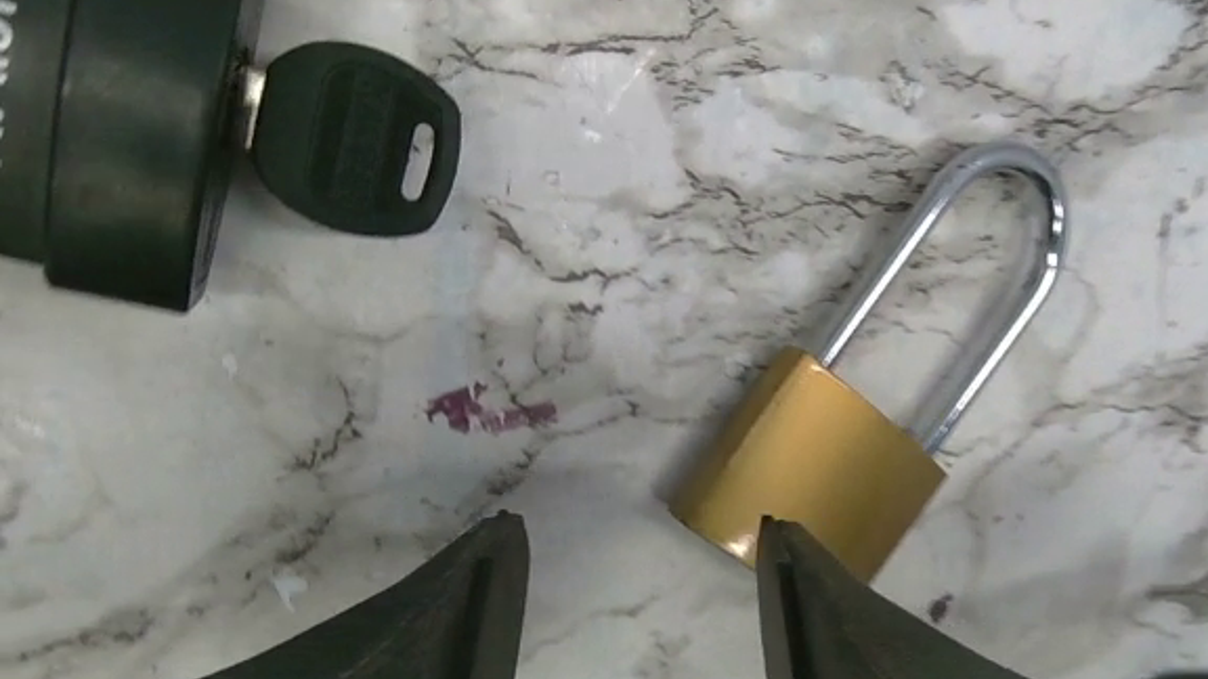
Query: If a crop mistakenly cut the brass padlock out of the photo, which half was removed, right or left?
1: right 2: left
Result: 1
Query: Suppose you list the objects from nearest to farthest relative to the camera. Is the brass padlock listed earlier than the key at <342, 112>?
1: no 2: yes
Result: 1
Query: To protect a centred gripper from the brass padlock, on which side should a bumper pad go, right or left?
1: right 2: left
Result: 1
Query: If a torch held at the camera lights two identical objects, which ends up lit more strongly, the brass padlock or the key at <342, 112>?
1: the key 2: the brass padlock
Result: 1
